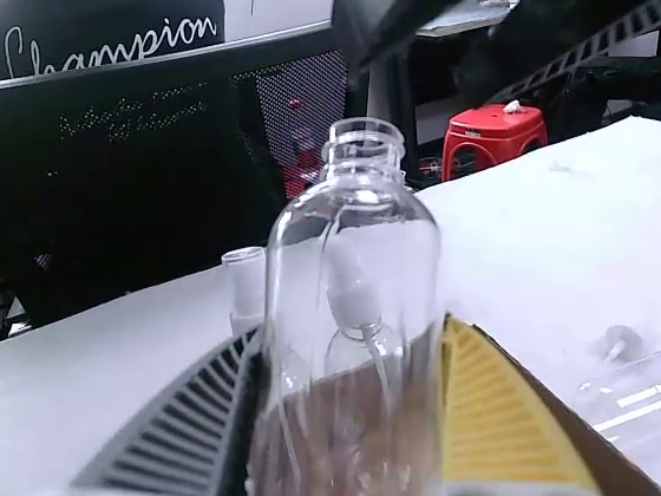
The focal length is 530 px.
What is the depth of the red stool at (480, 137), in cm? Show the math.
Actual span ≈ 34.0 cm
Edges: (444, 149), (542, 118)
Span in the image = √((542 - 444)² + (149 - 118)²) = 103 px
Depth = focal length · actual span / span in the image = 530 · 34.0 / 103 = 175.0 cm
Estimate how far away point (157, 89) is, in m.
0.524
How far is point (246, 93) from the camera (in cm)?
57.4
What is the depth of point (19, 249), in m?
0.581
